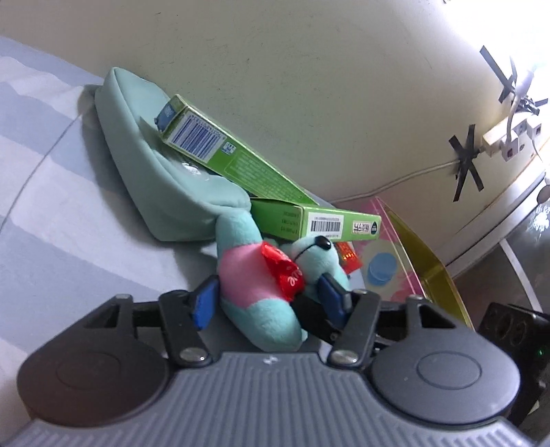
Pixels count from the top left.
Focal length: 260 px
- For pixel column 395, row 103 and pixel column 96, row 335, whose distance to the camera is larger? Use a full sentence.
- Of pixel column 395, row 103 and pixel column 96, row 335, the one farther from the camera is pixel column 395, row 103.
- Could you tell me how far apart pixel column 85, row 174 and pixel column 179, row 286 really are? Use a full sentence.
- Pixel column 85, row 174 and pixel column 179, row 286 sit about 3.9 inches from each other.
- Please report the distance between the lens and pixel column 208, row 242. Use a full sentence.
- From the look of it, pixel column 208, row 242 is 7.3 inches from the camera.
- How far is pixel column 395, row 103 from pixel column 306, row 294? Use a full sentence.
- The direct distance between pixel column 395, row 103 and pixel column 306, row 294 works out to 11.7 inches.
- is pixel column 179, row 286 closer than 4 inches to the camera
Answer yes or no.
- no
